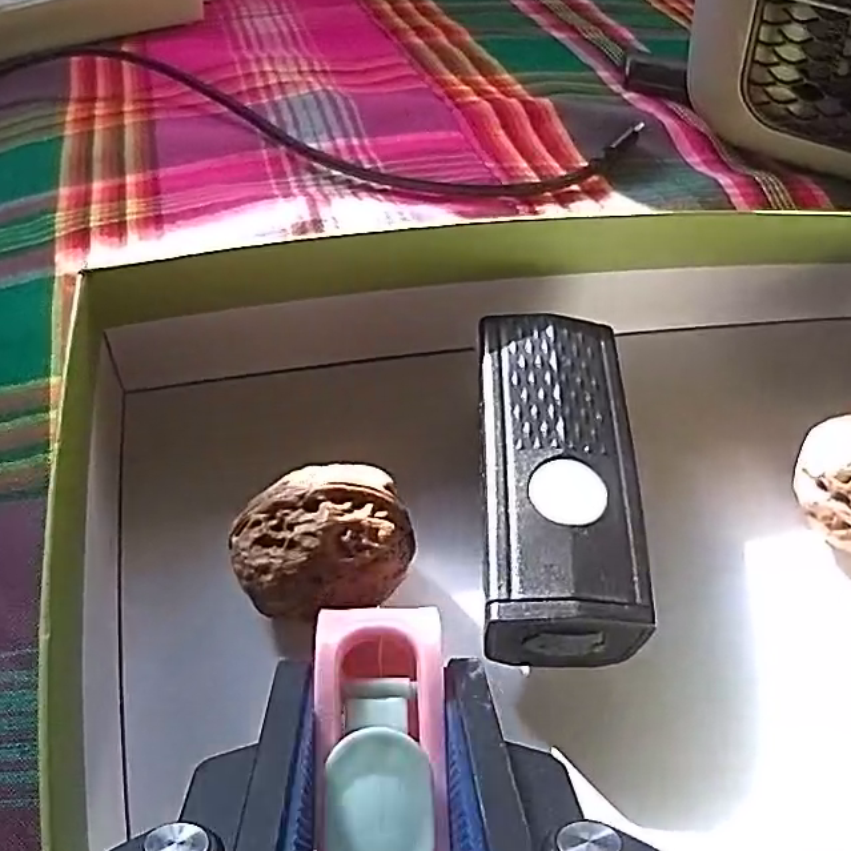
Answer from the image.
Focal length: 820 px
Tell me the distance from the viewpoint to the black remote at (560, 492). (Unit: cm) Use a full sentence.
The camera sees the black remote at (560, 492) at a depth of 13 cm.

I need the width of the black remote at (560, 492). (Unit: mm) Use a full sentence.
The black remote at (560, 492) is approximately 26 mm in width.

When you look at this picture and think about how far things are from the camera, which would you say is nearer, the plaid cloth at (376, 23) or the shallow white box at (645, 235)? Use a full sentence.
The plaid cloth at (376, 23) and the shallow white box at (645, 235) differ in depth, and the closer of them is the shallow white box.

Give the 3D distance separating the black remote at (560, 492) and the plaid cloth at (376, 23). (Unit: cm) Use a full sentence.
The vector from the black remote at (560, 492) to the plaid cloth at (376, 23) has a length of 25 cm.

